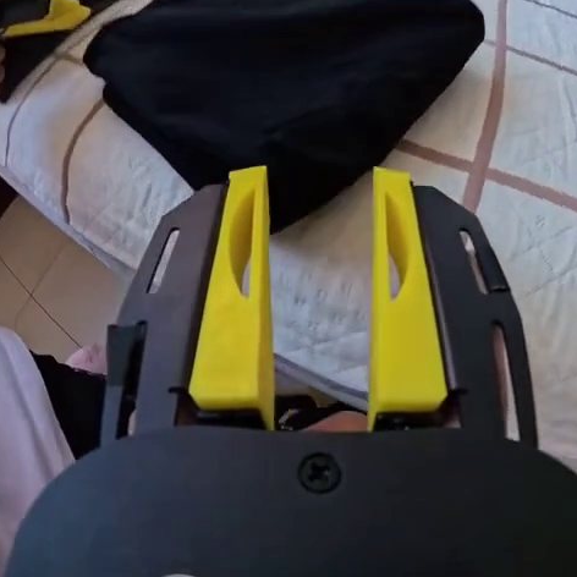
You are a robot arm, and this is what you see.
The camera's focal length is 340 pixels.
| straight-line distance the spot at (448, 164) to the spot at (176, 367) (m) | 0.203 |
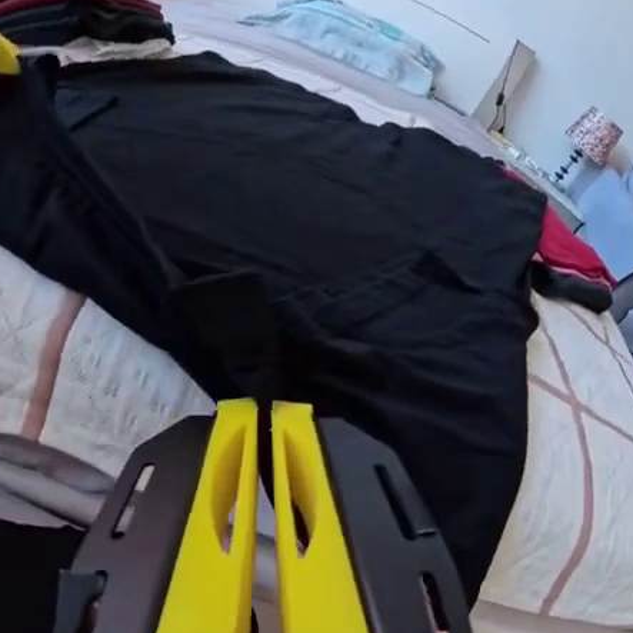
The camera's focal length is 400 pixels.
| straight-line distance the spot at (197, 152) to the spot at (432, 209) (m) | 0.248 |
